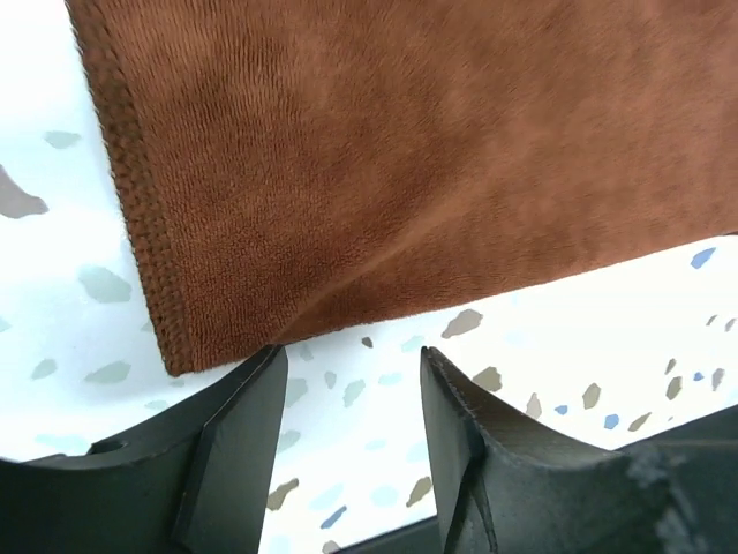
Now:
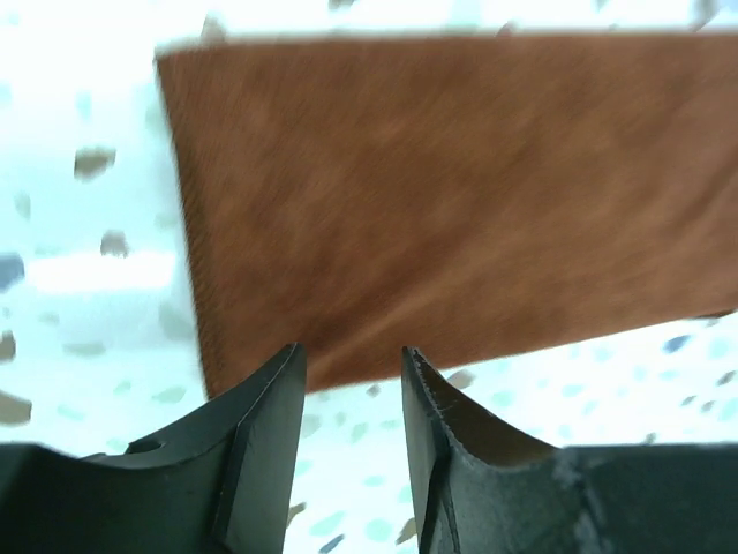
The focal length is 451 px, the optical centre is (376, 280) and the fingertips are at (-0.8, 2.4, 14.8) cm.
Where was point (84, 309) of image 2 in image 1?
out of view
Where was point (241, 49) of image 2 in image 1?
out of view
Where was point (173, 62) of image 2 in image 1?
out of view
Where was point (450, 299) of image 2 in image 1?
[467, 216]
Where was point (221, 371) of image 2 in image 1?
[183, 346]
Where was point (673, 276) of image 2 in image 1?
[718, 181]
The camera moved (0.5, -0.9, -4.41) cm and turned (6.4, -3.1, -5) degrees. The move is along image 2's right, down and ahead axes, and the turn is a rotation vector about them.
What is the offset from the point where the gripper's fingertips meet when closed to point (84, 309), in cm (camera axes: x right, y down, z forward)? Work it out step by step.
Match in image 1: out of view, so can't triangulate
Estimated depth ≈ 17.8 cm
Right of the camera ≈ -11.7 cm
Down from the camera ≈ 1.2 cm
Offset = (right, down, depth) - fingertips = (-11.7, 1.2, 17.8) - (-0.8, 2.4, 14.8) = (-10.9, -1.2, 3.0) cm
Is that point where the fingertips would close? no
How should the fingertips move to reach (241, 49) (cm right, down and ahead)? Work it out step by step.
Match in image 1: out of view, so can't triangulate
Estimated depth ≈ 15.7 cm
Right of the camera ≈ -4.8 cm
Down from the camera ≈ -8.2 cm
Offset = (right, down, depth) - fingertips = (-4.8, -8.2, 15.7) - (-0.8, 2.4, 14.8) = (-4.0, -10.6, 0.9) cm
Is that point where the fingertips would close? no
